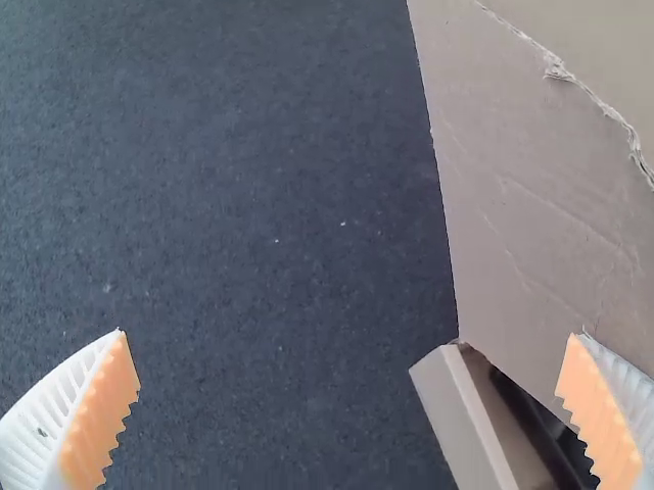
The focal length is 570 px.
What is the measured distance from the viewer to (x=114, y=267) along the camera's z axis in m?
0.277

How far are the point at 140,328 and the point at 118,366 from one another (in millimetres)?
163

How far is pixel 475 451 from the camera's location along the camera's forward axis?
191 millimetres

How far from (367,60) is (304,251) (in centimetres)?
12.7

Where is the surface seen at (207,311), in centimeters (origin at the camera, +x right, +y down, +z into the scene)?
(-7.2, 2.8, 27.3)

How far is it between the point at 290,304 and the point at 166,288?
0.065 metres

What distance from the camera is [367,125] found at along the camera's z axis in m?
0.310

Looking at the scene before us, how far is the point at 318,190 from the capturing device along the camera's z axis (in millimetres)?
296

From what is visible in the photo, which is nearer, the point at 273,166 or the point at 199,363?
the point at 199,363

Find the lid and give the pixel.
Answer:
[531,204]

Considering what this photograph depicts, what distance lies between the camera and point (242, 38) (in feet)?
1.071

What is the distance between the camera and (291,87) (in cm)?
31.6

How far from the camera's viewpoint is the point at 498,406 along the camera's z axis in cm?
17.8

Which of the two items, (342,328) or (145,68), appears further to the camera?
(145,68)

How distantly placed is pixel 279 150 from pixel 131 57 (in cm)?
12.8

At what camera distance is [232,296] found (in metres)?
0.276

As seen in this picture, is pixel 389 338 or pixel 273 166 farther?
pixel 273 166

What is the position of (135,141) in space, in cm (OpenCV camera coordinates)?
(-12.6, -6.6, 30.1)
